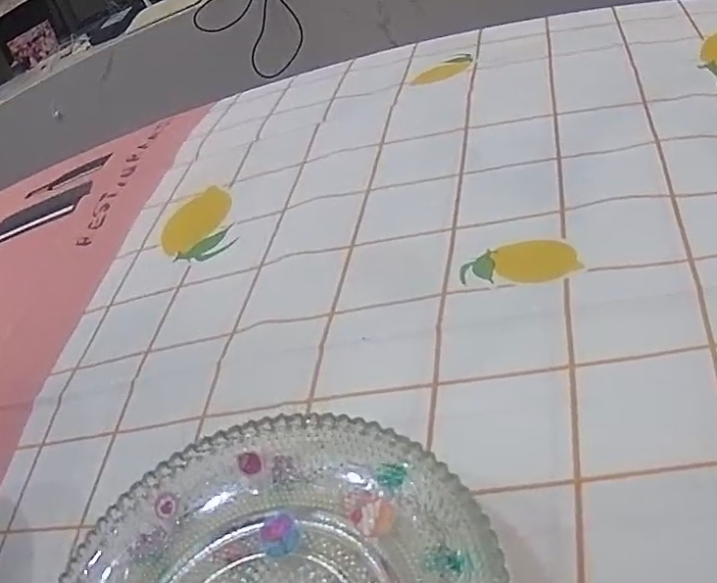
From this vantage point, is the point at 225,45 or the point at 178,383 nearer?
the point at 178,383

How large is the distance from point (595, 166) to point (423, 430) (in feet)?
0.547

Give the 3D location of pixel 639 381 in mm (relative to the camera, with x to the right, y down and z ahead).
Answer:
(93, 29, 232)

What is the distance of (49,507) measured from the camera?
29.6 centimetres

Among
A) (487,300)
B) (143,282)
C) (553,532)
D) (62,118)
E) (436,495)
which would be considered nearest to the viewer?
(436,495)

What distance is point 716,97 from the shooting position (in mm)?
357

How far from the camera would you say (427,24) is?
148.2 cm

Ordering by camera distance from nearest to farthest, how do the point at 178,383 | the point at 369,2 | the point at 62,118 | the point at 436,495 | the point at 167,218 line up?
the point at 436,495 → the point at 178,383 → the point at 167,218 → the point at 369,2 → the point at 62,118

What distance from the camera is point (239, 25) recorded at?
1.511 metres

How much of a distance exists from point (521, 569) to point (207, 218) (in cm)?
30.3

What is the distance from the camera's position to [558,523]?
20.3 cm

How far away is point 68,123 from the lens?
171.1 cm

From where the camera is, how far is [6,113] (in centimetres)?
170.7

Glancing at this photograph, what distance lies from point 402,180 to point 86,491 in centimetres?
21.7

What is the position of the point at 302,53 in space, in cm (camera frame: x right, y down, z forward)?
(-13.5, -51.9, 154.2)

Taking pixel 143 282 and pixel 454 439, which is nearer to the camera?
pixel 454 439

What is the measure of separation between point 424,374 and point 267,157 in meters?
0.245

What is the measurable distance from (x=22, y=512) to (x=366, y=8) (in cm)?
136.8

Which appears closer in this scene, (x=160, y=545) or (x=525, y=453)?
(x=160, y=545)

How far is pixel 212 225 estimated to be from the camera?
42.6 cm

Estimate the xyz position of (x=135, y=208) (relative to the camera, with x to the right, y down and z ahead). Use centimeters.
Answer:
(-15.3, -6.1, 48.9)

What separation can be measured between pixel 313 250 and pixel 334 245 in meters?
0.011

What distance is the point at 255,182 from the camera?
17.58 inches
